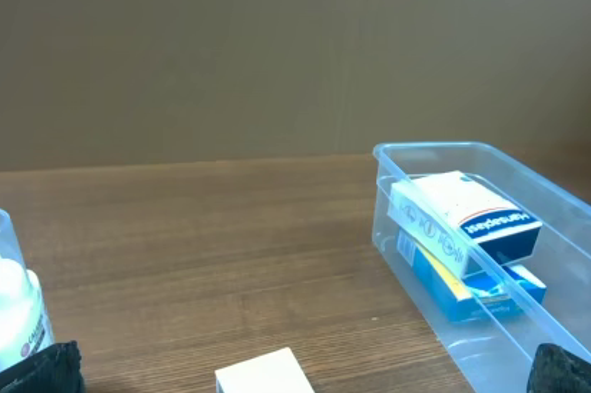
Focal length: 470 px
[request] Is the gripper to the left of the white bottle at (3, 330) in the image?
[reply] no
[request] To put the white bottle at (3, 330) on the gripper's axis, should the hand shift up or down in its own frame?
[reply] down
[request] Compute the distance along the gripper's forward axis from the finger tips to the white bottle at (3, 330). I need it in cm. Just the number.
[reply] 9
